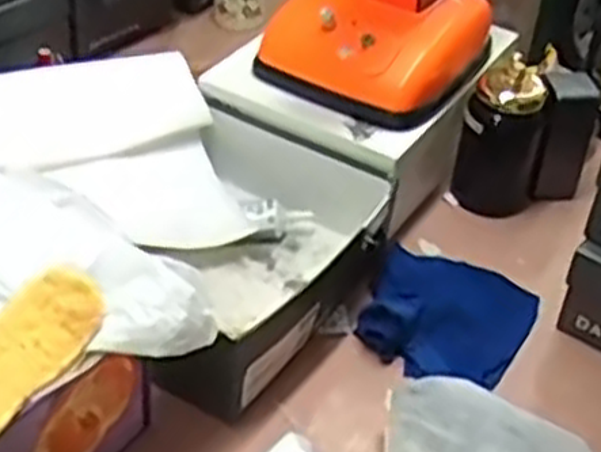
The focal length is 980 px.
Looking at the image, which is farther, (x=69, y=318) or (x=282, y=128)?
(x=282, y=128)

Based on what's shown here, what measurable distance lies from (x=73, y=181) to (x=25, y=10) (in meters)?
0.242

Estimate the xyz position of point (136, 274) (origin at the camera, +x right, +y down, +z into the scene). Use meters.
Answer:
(-0.111, 0.033, 0.663)

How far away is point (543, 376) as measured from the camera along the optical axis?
845 mm

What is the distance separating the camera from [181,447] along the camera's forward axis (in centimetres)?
75.4

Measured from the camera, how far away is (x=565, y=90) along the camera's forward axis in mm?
1001

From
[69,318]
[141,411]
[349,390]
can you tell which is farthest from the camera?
[349,390]

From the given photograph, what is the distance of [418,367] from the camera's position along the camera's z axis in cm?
83.0

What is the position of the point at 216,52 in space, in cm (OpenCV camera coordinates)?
(-10.9, -22.6, 126.9)

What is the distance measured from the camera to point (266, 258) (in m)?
0.915

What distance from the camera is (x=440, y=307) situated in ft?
2.786

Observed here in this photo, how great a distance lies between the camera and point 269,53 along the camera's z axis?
0.944 metres

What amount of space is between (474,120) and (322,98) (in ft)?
0.489

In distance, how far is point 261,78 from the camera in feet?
3.110

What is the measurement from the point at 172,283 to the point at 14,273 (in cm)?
10.6

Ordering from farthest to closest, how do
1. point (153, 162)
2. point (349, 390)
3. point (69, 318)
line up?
point (153, 162) → point (349, 390) → point (69, 318)

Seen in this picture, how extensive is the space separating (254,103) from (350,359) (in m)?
0.260

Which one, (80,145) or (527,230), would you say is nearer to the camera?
(80,145)

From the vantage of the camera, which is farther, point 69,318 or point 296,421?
point 296,421

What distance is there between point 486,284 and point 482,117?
162mm

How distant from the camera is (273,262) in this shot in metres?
0.914

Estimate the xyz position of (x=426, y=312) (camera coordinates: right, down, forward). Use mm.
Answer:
(108, 74, 844)

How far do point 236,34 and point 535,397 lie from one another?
0.631m
